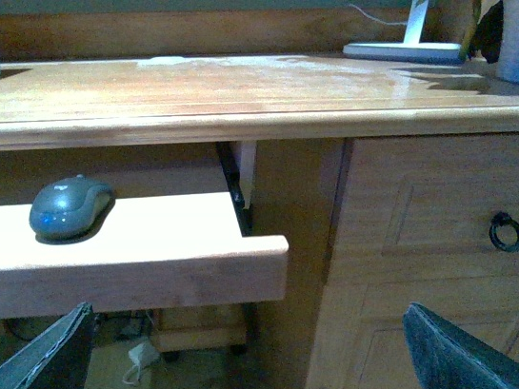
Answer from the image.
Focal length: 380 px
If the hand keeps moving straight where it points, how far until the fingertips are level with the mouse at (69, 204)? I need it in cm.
18.1 cm from the fingertips.
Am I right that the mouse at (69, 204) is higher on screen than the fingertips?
Yes.
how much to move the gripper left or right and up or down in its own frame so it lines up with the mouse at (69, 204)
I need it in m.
It's 0.118 m left and 0.055 m down in the gripper's frame.
